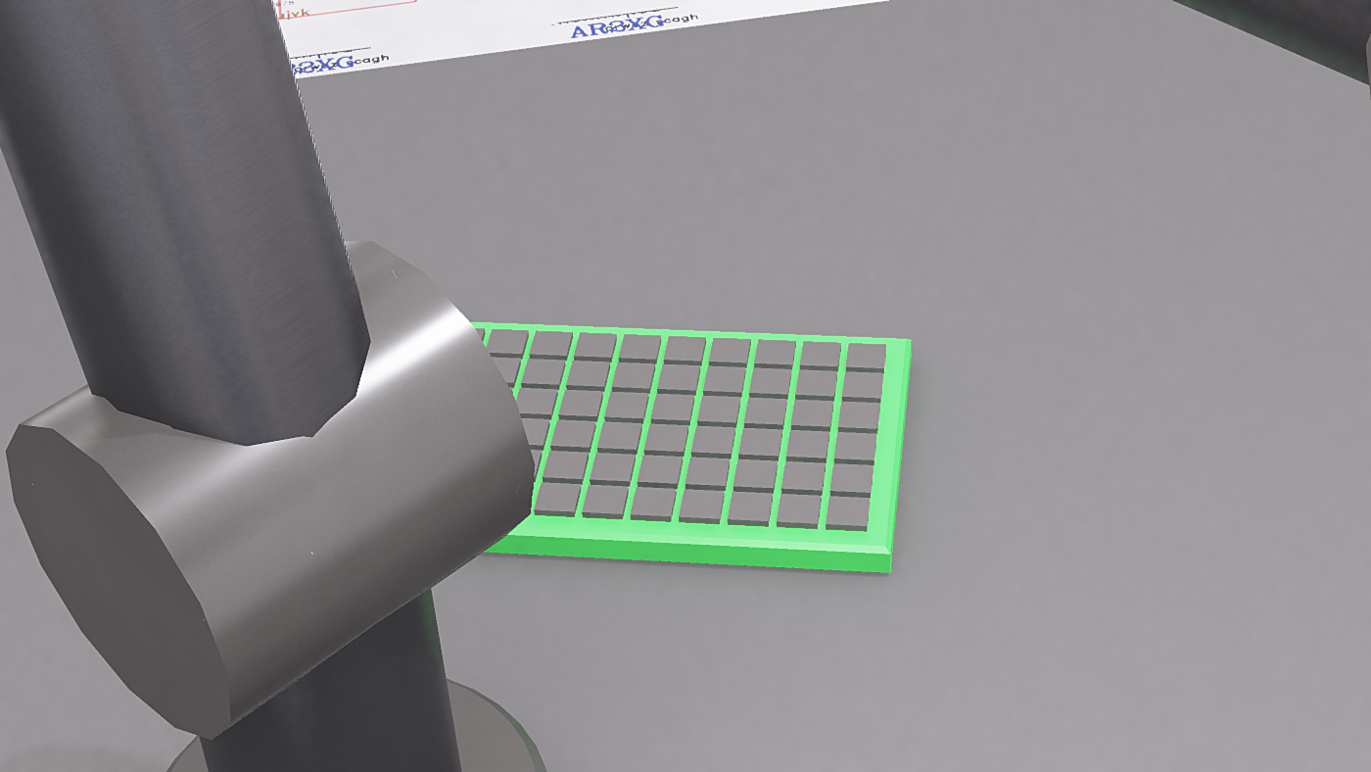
The distance from the camera to pixel <663, 158> is 118.3 centimeters.
The distance of pixel <673, 334> from pixel <768, 194> is about 12.7 centimeters.
Pixel <768, 194> is at a depth of 115.5 centimeters.
Depth comparison of pixel <787, 747> and pixel <813, 335>: the farther is pixel <813, 335>.
Measured from the camera, pixel <673, 334> is 105.7 centimeters away.
When pixel <347, 228> and pixel <842, 566> are compared by camera distance, the farther is pixel <347, 228>.
The distance from pixel <787, 747> to pixel <663, 158> is 37.7 centimeters.
